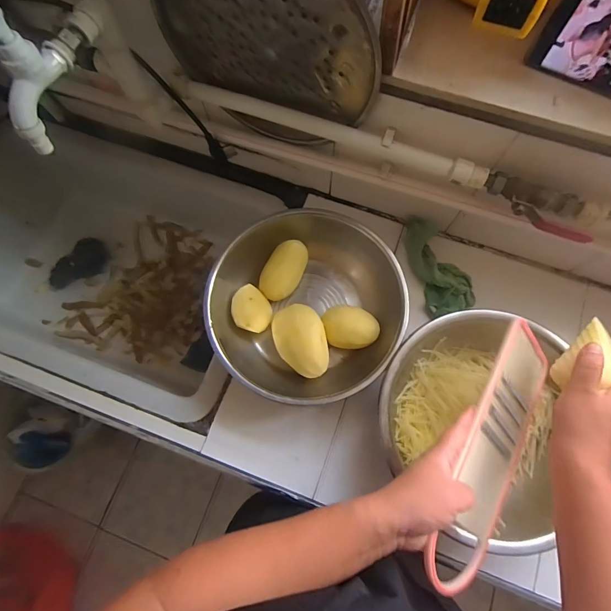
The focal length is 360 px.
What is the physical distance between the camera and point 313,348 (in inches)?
19.47

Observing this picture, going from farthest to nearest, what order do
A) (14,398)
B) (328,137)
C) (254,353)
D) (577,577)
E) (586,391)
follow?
(14,398), (254,353), (328,137), (586,391), (577,577)

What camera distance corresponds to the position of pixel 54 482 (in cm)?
107.1

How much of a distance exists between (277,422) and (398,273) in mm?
284

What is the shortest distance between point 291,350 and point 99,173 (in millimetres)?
736

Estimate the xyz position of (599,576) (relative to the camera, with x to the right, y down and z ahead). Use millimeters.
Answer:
(216, 199, 268)

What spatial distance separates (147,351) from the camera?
722 mm

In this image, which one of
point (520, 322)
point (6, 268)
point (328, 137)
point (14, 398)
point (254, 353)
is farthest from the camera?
point (14, 398)

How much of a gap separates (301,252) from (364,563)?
0.39m

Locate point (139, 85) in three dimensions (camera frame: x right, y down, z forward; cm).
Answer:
(-18.7, -24.8, 40.8)

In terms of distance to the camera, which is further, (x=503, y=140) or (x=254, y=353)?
(x=254, y=353)

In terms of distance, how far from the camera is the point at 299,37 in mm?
369

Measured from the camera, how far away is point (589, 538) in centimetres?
28.1

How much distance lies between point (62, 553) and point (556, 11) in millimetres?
1583

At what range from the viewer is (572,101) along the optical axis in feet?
1.19

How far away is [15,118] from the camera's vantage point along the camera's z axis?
0.32m

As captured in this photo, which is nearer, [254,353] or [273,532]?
[273,532]

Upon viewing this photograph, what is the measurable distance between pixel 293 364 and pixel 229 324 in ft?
0.38

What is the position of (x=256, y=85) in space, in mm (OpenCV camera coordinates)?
(-61, -273, 448)

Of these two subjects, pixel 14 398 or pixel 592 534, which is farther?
pixel 14 398

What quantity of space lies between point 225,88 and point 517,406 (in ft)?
1.71

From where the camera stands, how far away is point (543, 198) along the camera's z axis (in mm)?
418

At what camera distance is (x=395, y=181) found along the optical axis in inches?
19.30
